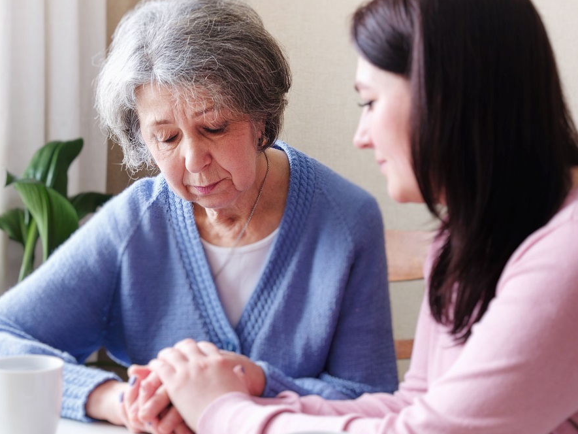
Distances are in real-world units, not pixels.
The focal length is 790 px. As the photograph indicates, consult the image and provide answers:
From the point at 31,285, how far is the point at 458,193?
77cm

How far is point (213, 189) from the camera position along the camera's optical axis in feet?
4.17

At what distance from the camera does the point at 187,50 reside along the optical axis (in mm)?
1190

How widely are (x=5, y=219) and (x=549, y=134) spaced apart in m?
1.85

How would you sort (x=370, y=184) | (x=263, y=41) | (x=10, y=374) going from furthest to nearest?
1. (x=370, y=184)
2. (x=263, y=41)
3. (x=10, y=374)

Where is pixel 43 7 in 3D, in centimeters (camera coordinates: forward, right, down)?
(247, -76, -65)

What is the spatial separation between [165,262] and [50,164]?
3.56ft

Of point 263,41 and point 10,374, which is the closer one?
point 10,374

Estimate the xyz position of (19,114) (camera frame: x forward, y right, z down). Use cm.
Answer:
(246, -83, -31)

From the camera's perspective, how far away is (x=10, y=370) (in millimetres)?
893

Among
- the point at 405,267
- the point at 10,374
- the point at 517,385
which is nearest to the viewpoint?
the point at 517,385

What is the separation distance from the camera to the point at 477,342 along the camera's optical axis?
2.36 ft

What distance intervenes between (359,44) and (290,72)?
1.70 ft

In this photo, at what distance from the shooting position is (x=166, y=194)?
4.56ft

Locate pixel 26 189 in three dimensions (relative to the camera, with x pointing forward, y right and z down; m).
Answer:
(2.14, -0.70, -0.07)

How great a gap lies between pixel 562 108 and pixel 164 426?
0.58 meters

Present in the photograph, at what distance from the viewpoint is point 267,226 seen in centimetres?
138

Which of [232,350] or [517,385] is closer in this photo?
[517,385]

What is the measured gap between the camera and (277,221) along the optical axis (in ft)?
4.53

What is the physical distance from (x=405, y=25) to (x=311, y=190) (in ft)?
2.03

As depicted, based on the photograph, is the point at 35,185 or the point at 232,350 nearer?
the point at 232,350

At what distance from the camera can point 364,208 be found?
1378 millimetres

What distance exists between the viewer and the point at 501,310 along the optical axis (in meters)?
0.71
